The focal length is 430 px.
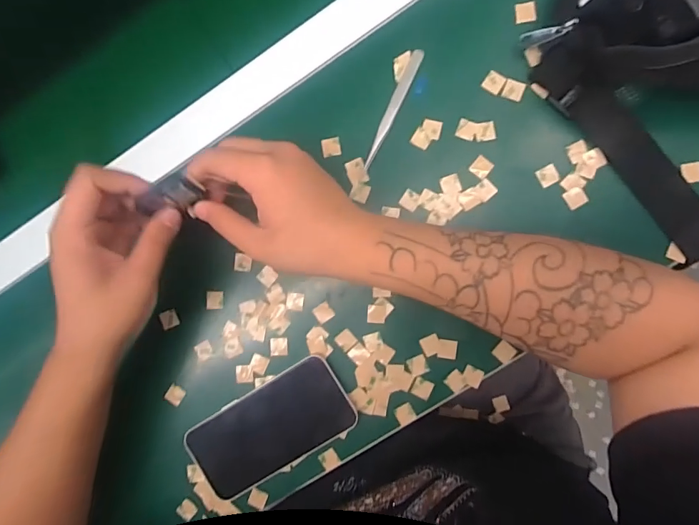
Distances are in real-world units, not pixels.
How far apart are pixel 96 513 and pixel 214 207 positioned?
0.993 ft

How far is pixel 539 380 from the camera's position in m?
0.465

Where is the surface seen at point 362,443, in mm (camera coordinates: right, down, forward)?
(11, 158, 375)

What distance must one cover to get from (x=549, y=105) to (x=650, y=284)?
0.539 ft

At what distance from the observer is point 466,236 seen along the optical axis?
0.299m

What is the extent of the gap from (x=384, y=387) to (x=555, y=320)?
153 mm

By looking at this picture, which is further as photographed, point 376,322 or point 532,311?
point 376,322

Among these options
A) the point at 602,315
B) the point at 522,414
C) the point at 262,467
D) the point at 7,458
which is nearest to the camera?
the point at 602,315

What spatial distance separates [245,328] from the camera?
38.3 centimetres

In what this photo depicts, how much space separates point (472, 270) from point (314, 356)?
16.0 centimetres

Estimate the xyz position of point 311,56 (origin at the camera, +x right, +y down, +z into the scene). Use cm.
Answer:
(-3.2, -17.7, 37.0)

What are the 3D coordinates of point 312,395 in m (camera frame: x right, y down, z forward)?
(-0.032, 0.115, 0.371)

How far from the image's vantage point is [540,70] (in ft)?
1.139

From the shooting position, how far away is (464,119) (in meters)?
0.359

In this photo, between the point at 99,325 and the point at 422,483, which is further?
the point at 422,483

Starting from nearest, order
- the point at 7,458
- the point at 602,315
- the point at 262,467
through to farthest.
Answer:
1. the point at 602,315
2. the point at 7,458
3. the point at 262,467

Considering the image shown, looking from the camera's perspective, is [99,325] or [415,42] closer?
[99,325]

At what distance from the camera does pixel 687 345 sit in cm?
26.0

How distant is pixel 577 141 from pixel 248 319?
0.315 meters

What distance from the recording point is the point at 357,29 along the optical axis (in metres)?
0.366

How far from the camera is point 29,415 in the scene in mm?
308

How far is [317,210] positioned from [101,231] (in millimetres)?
165

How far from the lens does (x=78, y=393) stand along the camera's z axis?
1.007ft
